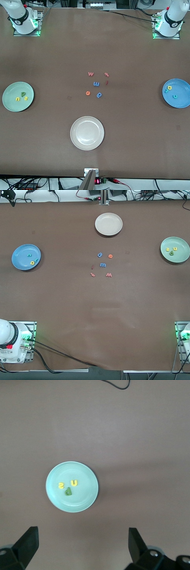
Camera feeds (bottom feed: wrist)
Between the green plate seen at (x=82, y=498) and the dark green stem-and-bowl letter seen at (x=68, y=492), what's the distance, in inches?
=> 2 in
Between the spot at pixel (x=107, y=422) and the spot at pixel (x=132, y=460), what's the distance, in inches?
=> 7 in
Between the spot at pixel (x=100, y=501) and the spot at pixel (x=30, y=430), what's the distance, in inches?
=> 15 in
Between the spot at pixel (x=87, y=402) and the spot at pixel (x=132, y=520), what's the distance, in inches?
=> 19 in
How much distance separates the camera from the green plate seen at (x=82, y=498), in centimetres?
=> 60 cm
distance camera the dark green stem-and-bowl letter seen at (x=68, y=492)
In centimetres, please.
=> 60 cm
